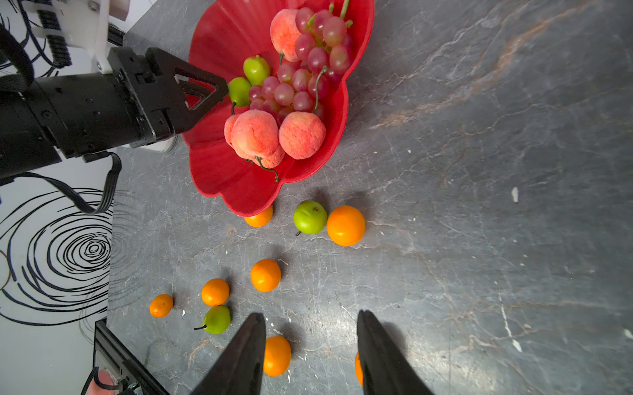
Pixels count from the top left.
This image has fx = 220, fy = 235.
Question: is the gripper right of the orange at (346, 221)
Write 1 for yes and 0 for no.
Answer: 0

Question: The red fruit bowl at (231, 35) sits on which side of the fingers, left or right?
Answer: left

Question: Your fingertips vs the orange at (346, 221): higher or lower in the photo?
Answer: lower

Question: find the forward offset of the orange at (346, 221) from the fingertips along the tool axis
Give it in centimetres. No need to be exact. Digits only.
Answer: 9

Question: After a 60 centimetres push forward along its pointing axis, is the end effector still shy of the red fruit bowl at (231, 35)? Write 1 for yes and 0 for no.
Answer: 0

